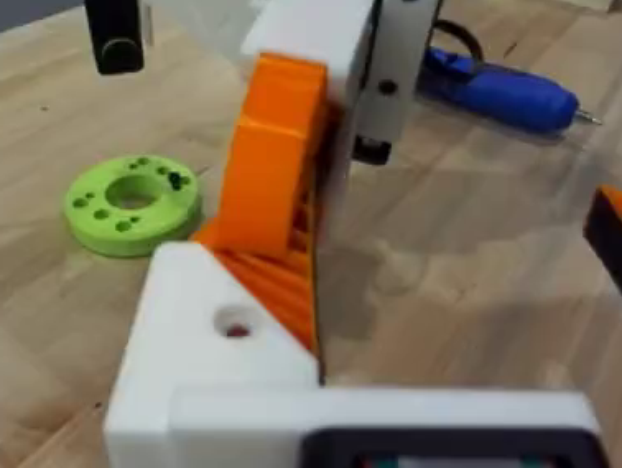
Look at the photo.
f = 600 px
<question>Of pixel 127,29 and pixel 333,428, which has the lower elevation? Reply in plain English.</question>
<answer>It's pixel 127,29.</answer>
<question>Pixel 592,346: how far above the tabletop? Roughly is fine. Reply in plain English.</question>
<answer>Its height is 0 centimeters.</answer>
